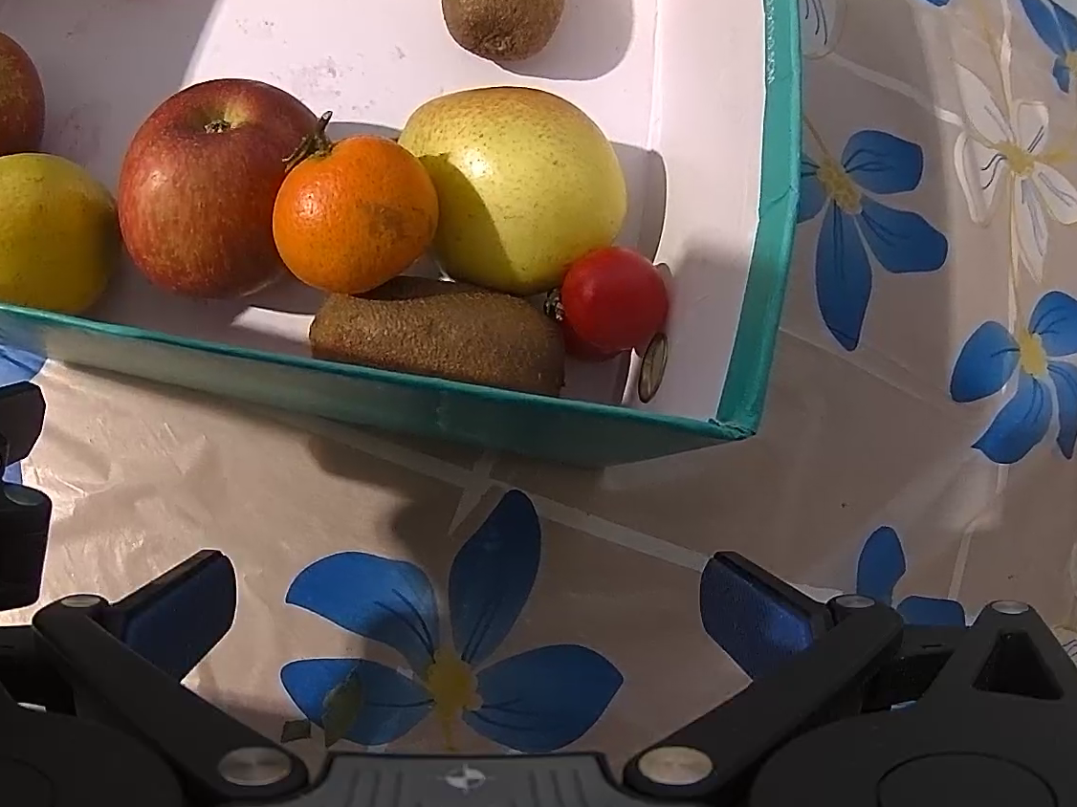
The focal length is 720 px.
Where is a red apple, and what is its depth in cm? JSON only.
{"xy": [205, 167], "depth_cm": 16.7}
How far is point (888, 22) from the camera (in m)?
0.252
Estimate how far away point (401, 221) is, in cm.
16.1
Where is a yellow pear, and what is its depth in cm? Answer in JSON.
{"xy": [523, 172], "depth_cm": 17.5}
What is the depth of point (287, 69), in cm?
23.4
